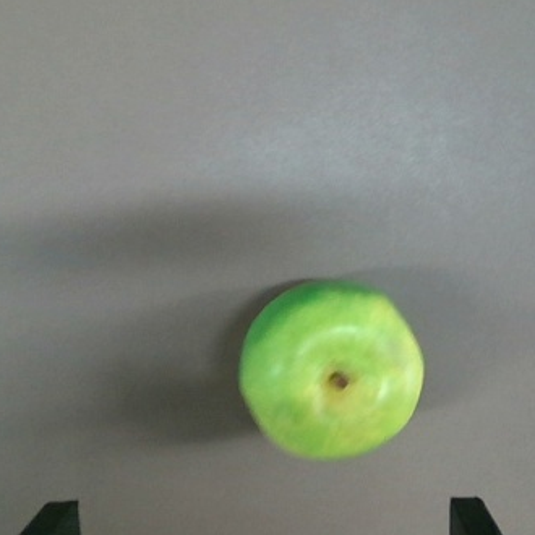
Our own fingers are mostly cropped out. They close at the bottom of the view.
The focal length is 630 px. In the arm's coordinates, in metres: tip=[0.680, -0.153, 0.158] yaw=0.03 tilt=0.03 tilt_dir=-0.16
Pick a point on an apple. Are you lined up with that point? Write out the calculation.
Apple: pixel (331, 368)
Spot straight below the gripper: (272, 394)
Error right in the image ≈ 0.025 m
Error up in the image ≈ 0.010 m
Image right, in the arm's axes = (cos(yaw), sin(yaw)) = (cos(0.03), sin(0.03)) = (1.000, 0.030)
Image up, in the arm's axes = (-sin(yaw), cos(yaw)) = (-0.030, 1.000)
Move = error right × image right + error up × image up = 0.025 × (1.000, 0.030) + 0.010 × (-0.030, 1.000) = (0.025, 0.011) m
Target = tip + move = (0.680, -0.153) + (0.025, 0.011) = (0.705, -0.142) m
Distance to move = √(0.025² + 0.011²) = 0.027 m
Lined up (within 0.02 m)? 0.027 ≥ 0.02, so no
